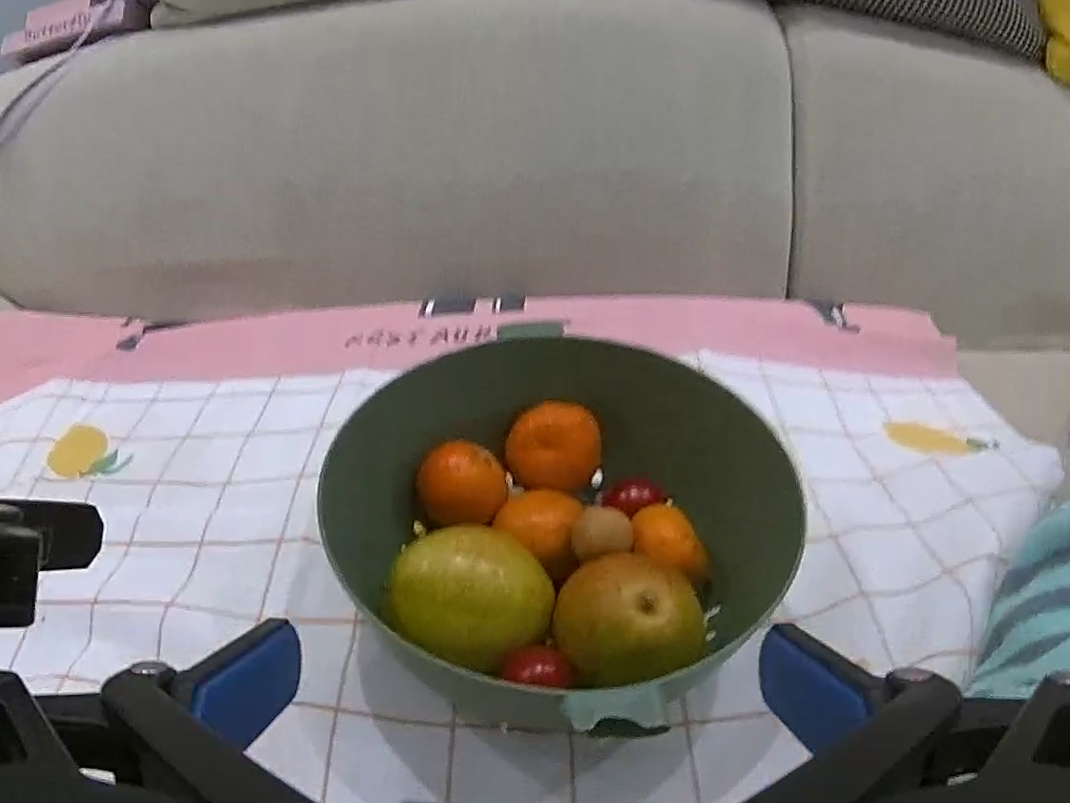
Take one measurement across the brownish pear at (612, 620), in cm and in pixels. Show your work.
True size ≈ 5.7 cm
Edge pixels: (553, 636), (698, 599)
Size in pixels = sqrt((698 - 553)^2 + (636 - 599)^2) = 150 px
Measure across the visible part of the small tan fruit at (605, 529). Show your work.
True size ≈ 2.7 cm
Edge pixels: (571, 537), (631, 523)
Size in pixels = sqrt((631 - 571)^2 + (537 - 523)^2) = 62 px
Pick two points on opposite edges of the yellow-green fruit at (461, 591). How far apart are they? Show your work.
True size ≈ 6.5 cm
Edge pixels: (392, 567), (548, 623)
Size in pixels = sqrt((548 - 392)^2 + (623 - 567)^2) = 166 px
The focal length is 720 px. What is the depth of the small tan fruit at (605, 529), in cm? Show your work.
Depth = focal length * true size / size in pixels = 720 * 2.7 / 62 = 31.4 cm
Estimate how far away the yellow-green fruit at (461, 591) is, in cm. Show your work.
Depth = focal length * true size / size in pixels = 720 * 6.5 / 166 = 28.2 cm
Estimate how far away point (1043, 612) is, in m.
0.243
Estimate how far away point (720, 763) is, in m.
0.260
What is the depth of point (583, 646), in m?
0.256
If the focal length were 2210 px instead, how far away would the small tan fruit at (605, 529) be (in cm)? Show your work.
Depth = focal length * true size / size in pixels = 2210 * 2.7 / 62 = 96.2 cm
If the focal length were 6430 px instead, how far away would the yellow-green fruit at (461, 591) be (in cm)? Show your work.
Depth = focal length * true size / size in pixels = 6430 * 6.5 / 166 = 251.8 cm
